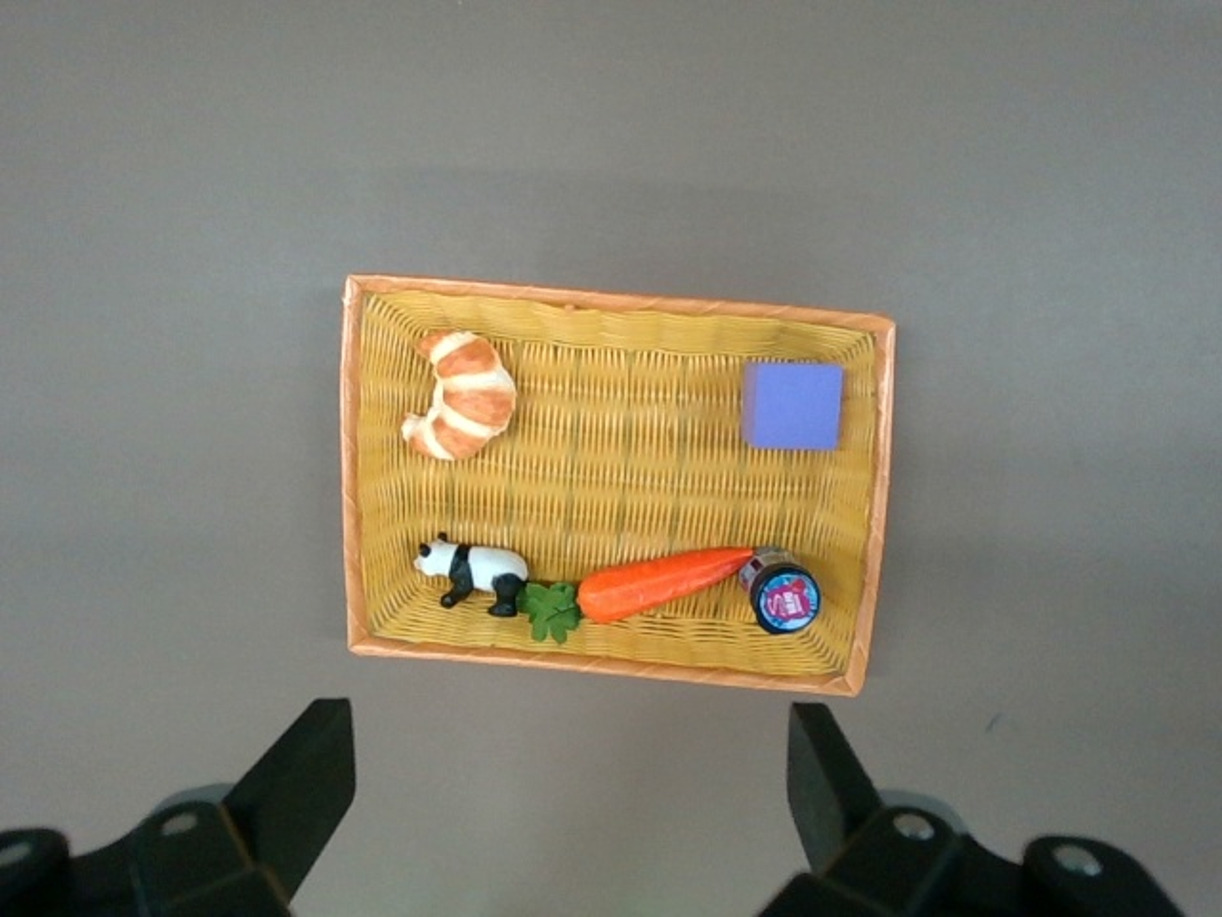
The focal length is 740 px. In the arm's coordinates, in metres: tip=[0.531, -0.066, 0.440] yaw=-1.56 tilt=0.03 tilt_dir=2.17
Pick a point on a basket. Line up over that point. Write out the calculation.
Basket: at (621, 463)
Where the gripper would land: (617, 487)
Offset right in the image ≈ 0.003 m
Offset up in the image ≈ 0.020 m
Image right, in the arm's axes = (cos(yaw), sin(yaw)) = (cos(-1.56), sin(-1.56)) = (0.011, -1.000)
Image up, in the arm's axes = (-sin(yaw), cos(yaw)) = (1.000, 0.011)
Move = offset right · image right + offset up · image up = 0.003 · (0.011, -1.000) + 0.020 · (1.000, 0.011) = (0.020, -0.003) m
New position = tip + move = (0.531, -0.066) + (0.020, -0.003) = (0.551, -0.069) m
Distance to move = √(0.020² + (-0.003)²) = 0.02022 m
Lined up to begin with (within 0.02 m)? 0.02022 ≥ 0.02, so no
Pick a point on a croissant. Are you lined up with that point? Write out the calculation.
Croissant: at (478, 392)
Where the gripper would land: (617, 487)
Offset right in the image ≈ -0.100 m
Offset up in the image ≈ 0.079 m
Image right, in the arm's axes = (cos(yaw), sin(yaw)) = (cos(-1.56), sin(-1.56)) = (0.011, -1.000)
Image up, in the arm's axes = (-sin(yaw), cos(yaw)) = (1.000, 0.011)
Move = offset right · image right + offset up · image up = -0.100 · (0.011, -1.000) + 0.079 · (1.000, 0.011) = (0.078, 0.101) m
New position = tip + move = (0.531, -0.066) + (0.078, 0.101) = (0.609, 0.035) m
Distance to move = √(0.078² + 0.101²) = 0.128 m
Lined up (within 0.02 m)? 0.128 ≥ 0.02, so no
